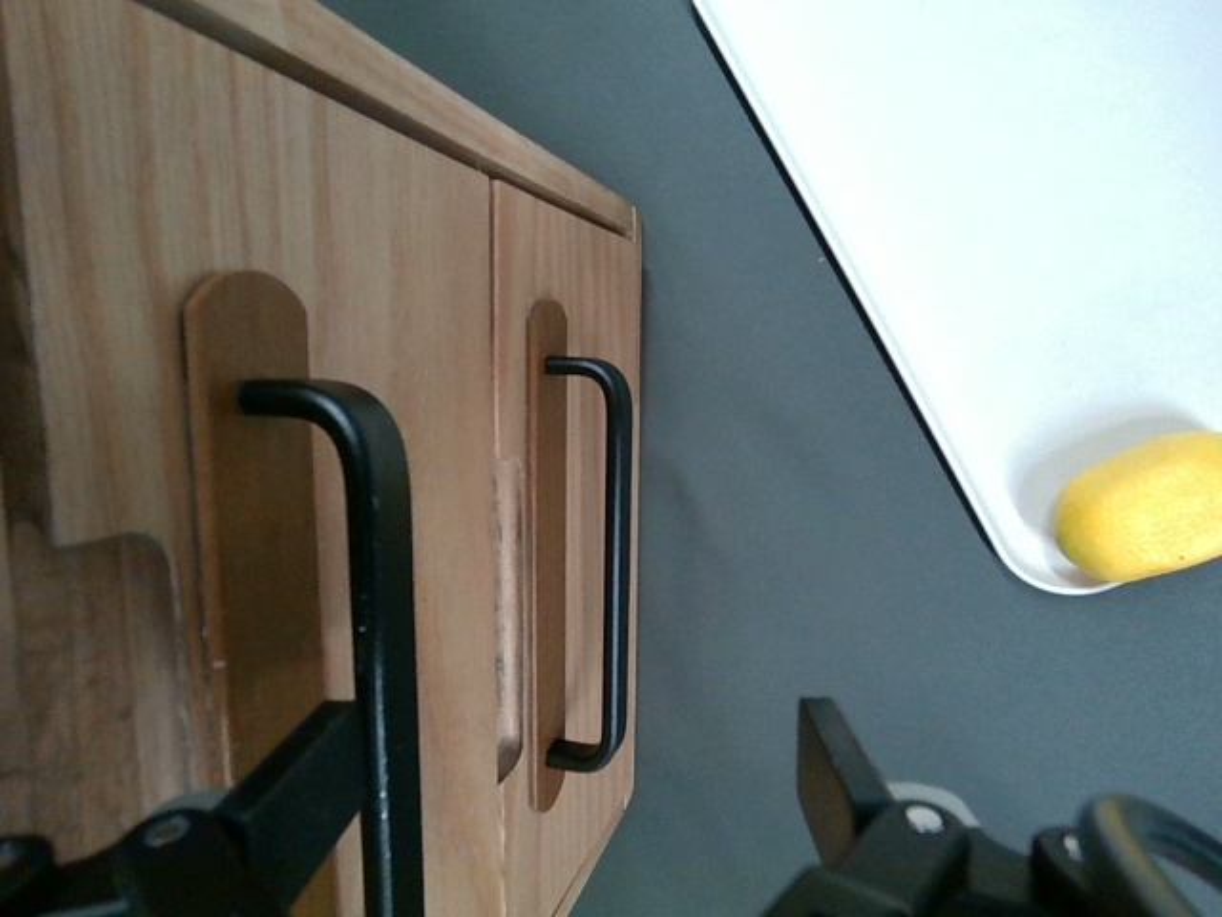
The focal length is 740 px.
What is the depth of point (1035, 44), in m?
0.323
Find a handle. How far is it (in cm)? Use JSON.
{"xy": [566, 755], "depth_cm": 30.4}
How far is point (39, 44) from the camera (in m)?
0.109
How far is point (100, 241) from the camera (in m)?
0.119
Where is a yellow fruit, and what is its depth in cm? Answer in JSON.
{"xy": [1138, 516], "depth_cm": 29.8}
